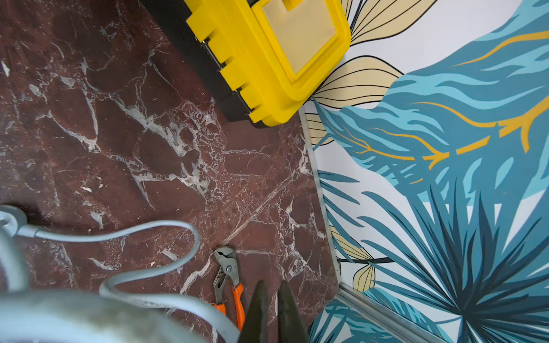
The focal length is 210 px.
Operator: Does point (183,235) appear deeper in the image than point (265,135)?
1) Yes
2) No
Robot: 2) No
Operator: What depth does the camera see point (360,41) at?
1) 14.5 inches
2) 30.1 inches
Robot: 1) 14.5 inches
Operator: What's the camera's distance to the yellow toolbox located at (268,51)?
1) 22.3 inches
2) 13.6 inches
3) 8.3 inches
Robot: 3) 8.3 inches
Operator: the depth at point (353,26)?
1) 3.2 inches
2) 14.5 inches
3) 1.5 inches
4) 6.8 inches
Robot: 2) 14.5 inches
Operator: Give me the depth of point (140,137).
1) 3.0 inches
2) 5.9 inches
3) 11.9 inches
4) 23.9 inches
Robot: 3) 11.9 inches
